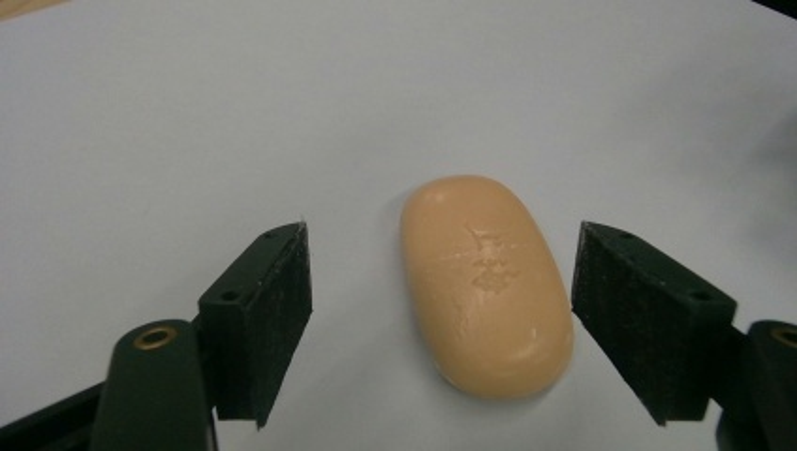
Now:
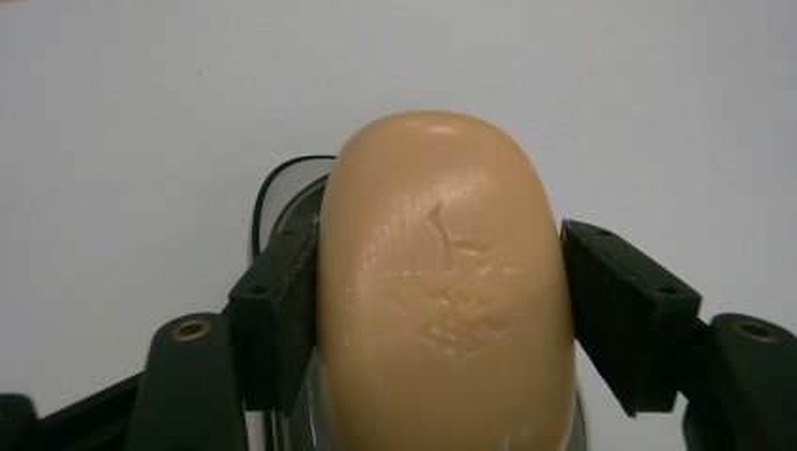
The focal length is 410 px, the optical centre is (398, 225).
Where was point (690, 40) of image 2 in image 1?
[334, 51]
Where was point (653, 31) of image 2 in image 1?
[291, 50]
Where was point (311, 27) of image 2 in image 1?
out of view
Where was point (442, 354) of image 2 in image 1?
moved
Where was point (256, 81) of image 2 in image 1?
out of view
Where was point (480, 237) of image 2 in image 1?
moved
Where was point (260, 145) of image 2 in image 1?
out of view
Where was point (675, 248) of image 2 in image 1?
hidden
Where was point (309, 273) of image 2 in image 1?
on the gripper
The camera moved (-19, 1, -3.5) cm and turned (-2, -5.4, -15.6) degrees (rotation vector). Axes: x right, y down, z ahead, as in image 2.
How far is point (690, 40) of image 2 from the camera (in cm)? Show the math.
In image 1: (334, 51)
Lens distortion: small
With the camera's turn undone = (334, 51) rotated by (2, 5.4, 15.6) degrees = (423, 29)
Shift in x = 423 - 690 = -267 px
Pixels from centre = 423 - 398 = 25 px
Depth = (focal length * move right - pixels from centre * move ahead) / shift = (410 * (-19) - 25 * (-3.5)) / (-267) = (-7790 - (-87.5)) / (-267) = -7702.5 / (-267) = 28.8 cm
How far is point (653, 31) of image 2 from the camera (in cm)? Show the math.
In image 1: (291, 50)
Lens distortion: small
With the camera's turn undone = (291, 50) rotated by (2, 5.4, 15.6) degrees = (382, 18)
Shift in x = 382 - 653 = -271 px
Pixels from centre = 382 - 398 = -16 px
Depth = (focal length * move right - pixels from centre * move ahead) / shift = (410 * (-19) - (-16) * (-3.5)) / (-271) = (-7790 - 56) / (-271) = -7846 / (-271) = 29.0 cm
